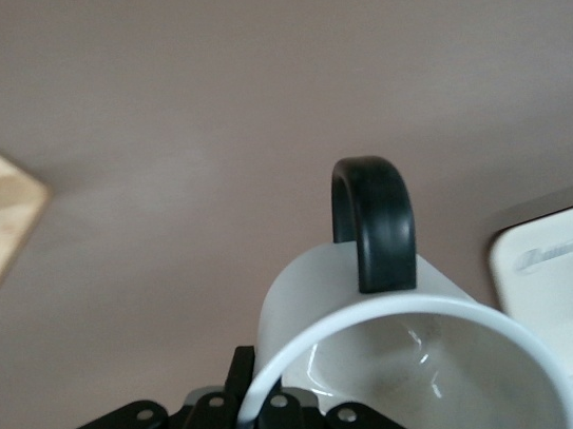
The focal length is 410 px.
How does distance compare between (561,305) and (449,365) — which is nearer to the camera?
(449,365)

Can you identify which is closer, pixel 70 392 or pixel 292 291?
pixel 292 291

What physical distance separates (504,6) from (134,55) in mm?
401

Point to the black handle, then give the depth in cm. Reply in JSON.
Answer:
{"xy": [375, 227], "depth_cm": 11.1}

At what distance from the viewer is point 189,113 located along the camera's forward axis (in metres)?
0.459

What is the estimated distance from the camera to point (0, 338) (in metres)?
0.497

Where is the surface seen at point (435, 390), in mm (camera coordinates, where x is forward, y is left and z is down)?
(178, -66, 78)

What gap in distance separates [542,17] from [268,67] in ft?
0.968

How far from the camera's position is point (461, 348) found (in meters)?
0.169

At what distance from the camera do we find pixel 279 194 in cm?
46.8

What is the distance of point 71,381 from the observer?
19.78 inches

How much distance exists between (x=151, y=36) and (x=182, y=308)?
31.1 centimetres

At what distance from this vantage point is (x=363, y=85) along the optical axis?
0.452 m

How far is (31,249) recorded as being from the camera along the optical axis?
482mm

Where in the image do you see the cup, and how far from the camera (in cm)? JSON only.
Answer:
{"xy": [306, 310], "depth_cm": 12.2}

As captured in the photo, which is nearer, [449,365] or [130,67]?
[449,365]

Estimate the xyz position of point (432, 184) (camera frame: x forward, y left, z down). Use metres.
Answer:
(0.463, -0.164, -0.033)

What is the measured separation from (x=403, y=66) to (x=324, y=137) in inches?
4.46

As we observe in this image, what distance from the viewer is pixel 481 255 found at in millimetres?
472
